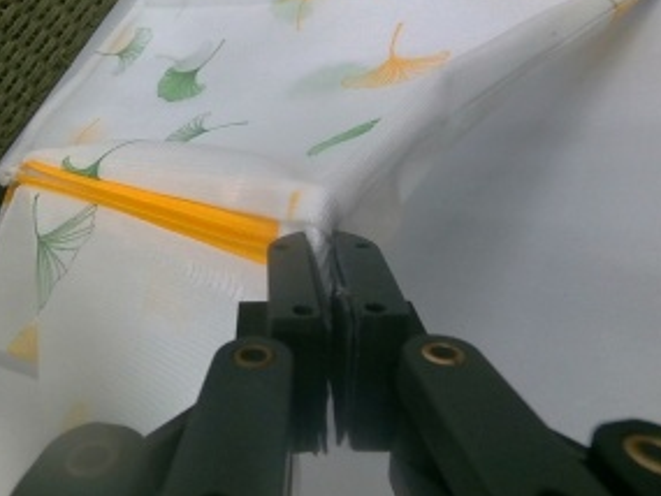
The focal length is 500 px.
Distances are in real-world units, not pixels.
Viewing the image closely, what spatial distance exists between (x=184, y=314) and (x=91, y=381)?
5.4cm

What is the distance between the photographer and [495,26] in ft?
0.841

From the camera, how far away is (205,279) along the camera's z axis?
0.536 feet

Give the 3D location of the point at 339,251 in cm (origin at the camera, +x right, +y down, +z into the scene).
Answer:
(0.2, 0.1, 10.4)

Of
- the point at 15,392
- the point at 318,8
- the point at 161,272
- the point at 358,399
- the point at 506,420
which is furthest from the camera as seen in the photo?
the point at 318,8

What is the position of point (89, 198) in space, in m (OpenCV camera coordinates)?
(-0.103, -0.021, 0.204)

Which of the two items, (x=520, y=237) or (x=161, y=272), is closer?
(x=161, y=272)

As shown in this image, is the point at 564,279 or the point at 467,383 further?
the point at 564,279

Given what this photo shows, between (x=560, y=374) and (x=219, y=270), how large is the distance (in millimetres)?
114

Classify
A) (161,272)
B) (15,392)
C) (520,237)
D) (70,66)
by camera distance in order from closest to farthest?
(161,272), (520,237), (15,392), (70,66)

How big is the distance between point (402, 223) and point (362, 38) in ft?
0.433

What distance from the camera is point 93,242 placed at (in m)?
0.197

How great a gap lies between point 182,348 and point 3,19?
15.51 inches

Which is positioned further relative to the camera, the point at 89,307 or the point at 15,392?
the point at 15,392

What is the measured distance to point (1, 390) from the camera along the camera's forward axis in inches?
10.28

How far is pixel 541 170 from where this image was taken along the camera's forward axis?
0.207 m

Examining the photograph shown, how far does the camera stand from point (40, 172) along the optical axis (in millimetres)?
228

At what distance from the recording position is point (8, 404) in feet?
0.833

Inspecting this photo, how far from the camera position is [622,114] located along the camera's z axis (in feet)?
0.679

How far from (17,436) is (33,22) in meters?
0.357

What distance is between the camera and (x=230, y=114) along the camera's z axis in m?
0.302

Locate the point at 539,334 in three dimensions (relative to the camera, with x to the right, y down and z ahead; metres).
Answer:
(0.069, 0.029, 0.176)

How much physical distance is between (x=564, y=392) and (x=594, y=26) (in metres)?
0.156
